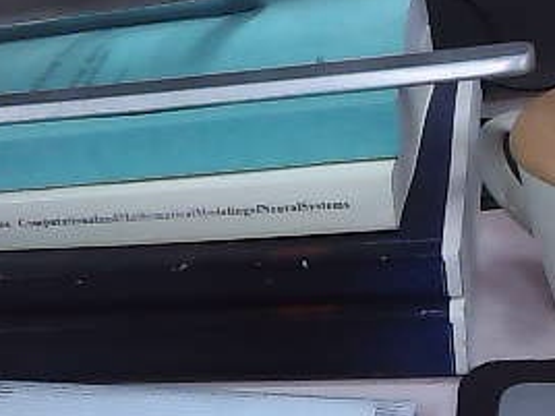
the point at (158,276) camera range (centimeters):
37.9
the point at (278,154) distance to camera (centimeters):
37.7
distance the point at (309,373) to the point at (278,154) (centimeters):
8.8
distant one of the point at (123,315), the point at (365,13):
point at (365,13)
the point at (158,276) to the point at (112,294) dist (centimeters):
2.2
